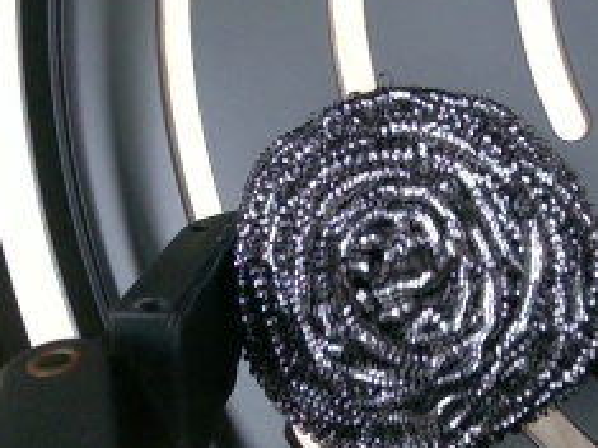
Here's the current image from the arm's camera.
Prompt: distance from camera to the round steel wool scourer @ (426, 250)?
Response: 6.4 cm

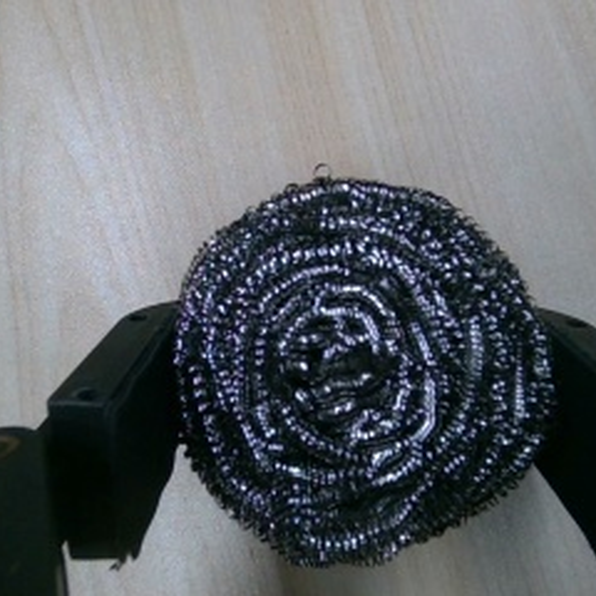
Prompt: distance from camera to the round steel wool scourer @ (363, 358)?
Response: 6.6 cm

